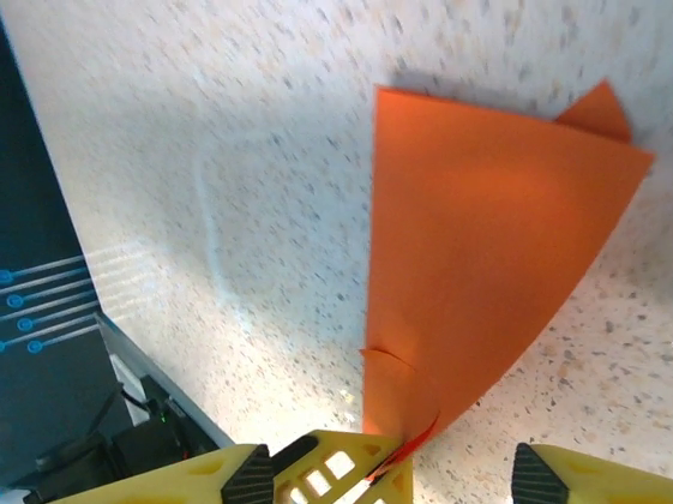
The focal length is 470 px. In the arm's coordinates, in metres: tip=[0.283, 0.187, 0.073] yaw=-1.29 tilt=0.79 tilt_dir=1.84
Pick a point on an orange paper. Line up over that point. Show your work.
Orange paper: pixel (497, 204)
Where the gripper would land: (556, 339)
Error right in the picture ≈ -0.022 m
Error up in the picture ≈ 0.036 m
Picture right, in the arm's axes = (cos(yaw), sin(yaw)) = (cos(-1.29), sin(-1.29)) = (0.277, -0.961)
Picture up, in the arm's axes = (-sin(yaw), cos(yaw)) = (0.961, 0.277)
Move = error right * picture right + error up * picture up = -0.022 * (0.277, -0.961) + 0.036 * (0.961, 0.277) = (0.029, 0.031) m
Target = tip + move = (0.283, 0.187) + (0.029, 0.031) = (0.312, 0.218) m
Length of the move = sqrt(0.029^2 + 0.031^2) = 0.042 m
Lined up before moving (within 0.02 m)? 0.042 >= 0.02, so no
